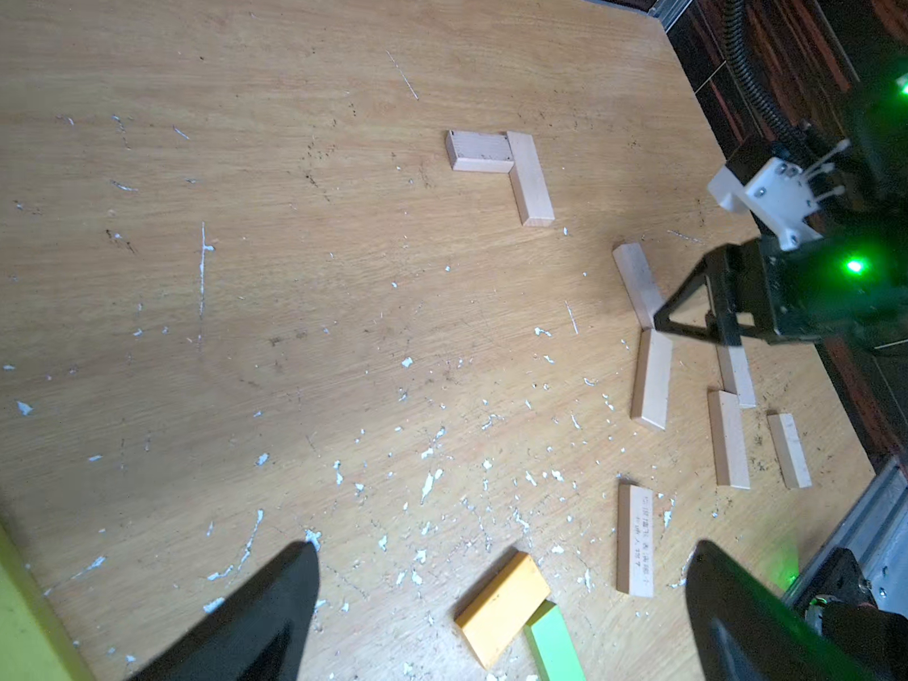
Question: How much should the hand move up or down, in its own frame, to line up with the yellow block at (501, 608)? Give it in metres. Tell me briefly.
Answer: You'd move 0.16 metres down.

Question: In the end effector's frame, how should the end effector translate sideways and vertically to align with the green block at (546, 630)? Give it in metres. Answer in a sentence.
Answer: Move the gripper 0.04 metres to the right and 0.19 metres down.

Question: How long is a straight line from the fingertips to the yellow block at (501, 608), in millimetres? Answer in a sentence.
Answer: The gap from the gripper tips to the yellow block at (501, 608) is around 186 millimetres.

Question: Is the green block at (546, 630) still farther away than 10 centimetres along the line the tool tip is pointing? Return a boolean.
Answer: False

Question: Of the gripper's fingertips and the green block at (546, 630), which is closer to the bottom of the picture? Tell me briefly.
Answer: The green block at (546, 630) is nearer the bottom of the picture than the gripper's fingertips.

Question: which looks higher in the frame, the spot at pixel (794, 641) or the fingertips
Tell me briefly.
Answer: The fingertips are higher in the frame.

